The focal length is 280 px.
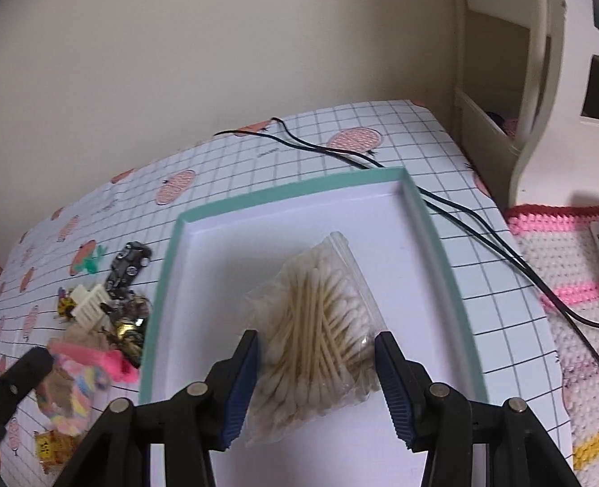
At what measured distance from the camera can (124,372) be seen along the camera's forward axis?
180 millimetres

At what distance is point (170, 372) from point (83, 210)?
0.475 metres

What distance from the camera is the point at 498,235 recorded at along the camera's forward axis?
0.193m

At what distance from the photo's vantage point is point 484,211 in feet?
0.717

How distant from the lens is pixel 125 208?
15.14 inches

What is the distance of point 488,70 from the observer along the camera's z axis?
323 mm

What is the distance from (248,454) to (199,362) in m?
0.083

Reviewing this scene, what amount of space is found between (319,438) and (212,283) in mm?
158

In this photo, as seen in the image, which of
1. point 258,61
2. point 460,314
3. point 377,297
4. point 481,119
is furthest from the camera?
point 258,61

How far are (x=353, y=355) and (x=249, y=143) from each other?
0.355 m

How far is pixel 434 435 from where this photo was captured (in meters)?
0.055

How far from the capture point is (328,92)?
0.420 m

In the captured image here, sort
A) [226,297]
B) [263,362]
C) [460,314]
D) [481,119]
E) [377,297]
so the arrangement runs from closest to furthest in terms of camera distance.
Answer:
1. [263,362]
2. [460,314]
3. [377,297]
4. [226,297]
5. [481,119]

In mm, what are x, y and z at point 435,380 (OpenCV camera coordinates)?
(88, 88, 147)

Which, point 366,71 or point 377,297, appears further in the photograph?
point 366,71

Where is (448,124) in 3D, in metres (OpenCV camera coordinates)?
(0.281, -0.236, 0.442)

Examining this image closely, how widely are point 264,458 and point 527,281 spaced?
241mm

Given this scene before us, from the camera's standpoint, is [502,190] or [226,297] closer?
[226,297]

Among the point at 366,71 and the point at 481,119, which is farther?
the point at 366,71

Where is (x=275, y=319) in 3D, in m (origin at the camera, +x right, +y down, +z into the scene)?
(-0.011, 0.033, 0.116)

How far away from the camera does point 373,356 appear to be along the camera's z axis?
0.112m

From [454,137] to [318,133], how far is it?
11.41 inches

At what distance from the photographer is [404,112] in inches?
13.98
